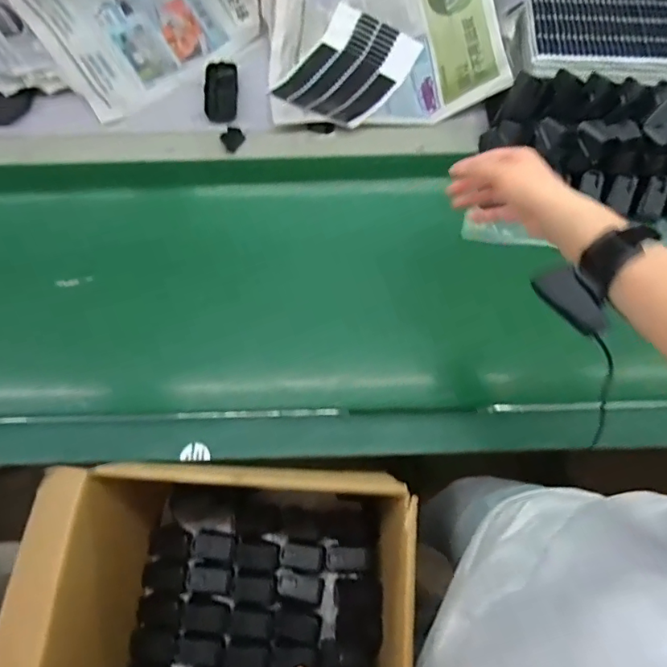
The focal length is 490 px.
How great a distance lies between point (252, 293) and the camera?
2.695ft

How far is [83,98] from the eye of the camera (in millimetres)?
758

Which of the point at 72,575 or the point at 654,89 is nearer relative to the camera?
the point at 72,575

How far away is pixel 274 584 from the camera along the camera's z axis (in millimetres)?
733

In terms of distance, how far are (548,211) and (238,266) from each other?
503 millimetres

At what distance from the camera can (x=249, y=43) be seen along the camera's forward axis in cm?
80.9

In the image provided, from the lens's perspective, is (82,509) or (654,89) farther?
(654,89)

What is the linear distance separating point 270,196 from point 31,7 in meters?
0.46

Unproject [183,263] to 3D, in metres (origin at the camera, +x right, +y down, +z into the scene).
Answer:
(-0.239, -0.111, 0.769)

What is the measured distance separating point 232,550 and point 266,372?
0.911ft

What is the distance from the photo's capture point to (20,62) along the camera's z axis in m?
0.74

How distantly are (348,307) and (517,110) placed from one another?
0.39 metres

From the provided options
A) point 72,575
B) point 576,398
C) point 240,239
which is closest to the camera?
point 72,575

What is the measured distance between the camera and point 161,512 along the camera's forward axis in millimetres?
779

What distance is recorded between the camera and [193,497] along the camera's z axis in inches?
30.58

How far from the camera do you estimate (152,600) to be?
74.3 centimetres

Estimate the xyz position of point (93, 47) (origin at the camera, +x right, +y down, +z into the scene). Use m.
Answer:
(-0.387, -0.461, 0.773)

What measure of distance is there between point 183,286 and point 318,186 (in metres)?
0.27

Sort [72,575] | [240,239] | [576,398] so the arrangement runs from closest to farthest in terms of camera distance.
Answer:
1. [72,575]
2. [576,398]
3. [240,239]

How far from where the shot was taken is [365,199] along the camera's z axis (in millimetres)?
800

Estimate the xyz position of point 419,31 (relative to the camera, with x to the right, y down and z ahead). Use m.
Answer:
(0.142, -0.499, 0.802)

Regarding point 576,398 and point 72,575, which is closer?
point 72,575

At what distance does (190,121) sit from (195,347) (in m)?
0.35
